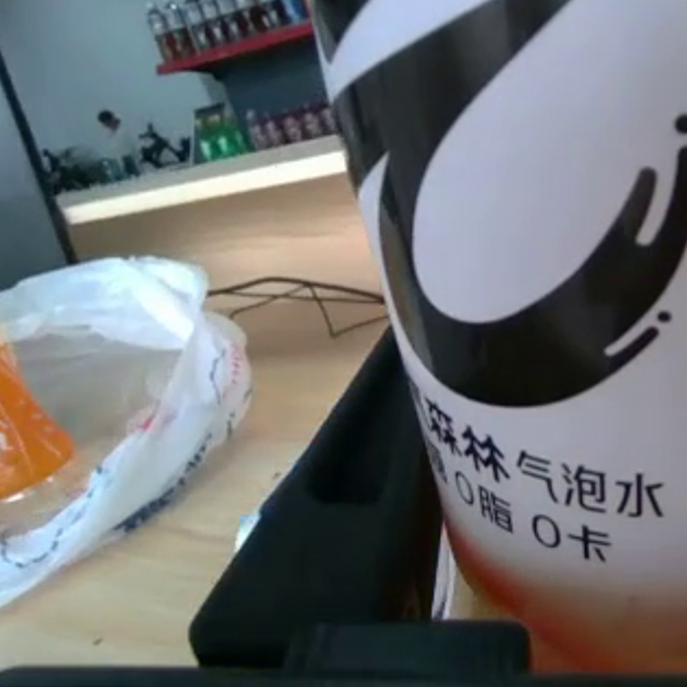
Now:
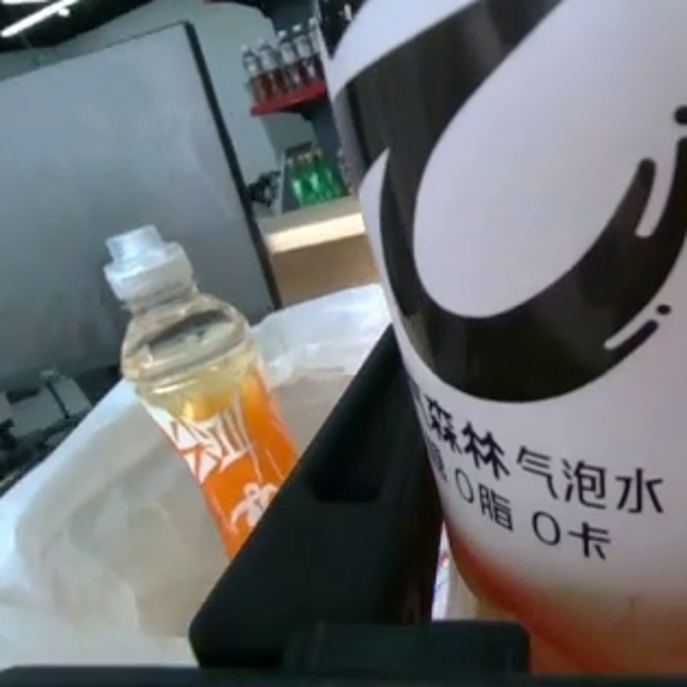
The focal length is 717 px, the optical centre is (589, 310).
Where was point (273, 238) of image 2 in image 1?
[73, 211]
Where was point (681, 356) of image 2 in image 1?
moved
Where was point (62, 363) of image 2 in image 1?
out of view
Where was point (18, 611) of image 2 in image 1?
out of view
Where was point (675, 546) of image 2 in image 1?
moved
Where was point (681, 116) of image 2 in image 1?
moved
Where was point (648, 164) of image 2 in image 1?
moved
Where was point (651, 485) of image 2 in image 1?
moved
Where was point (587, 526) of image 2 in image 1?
moved
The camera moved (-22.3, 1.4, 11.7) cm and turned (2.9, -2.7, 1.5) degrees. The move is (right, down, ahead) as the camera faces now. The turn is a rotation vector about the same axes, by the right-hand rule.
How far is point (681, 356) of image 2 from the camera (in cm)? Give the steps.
Same point in image 1: it moved, so can't triangulate
Depth by eye ≈ 6.0 cm
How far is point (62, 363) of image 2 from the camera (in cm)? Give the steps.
Same point in image 1: out of view, so can't triangulate
Depth by eye ≈ 73.3 cm
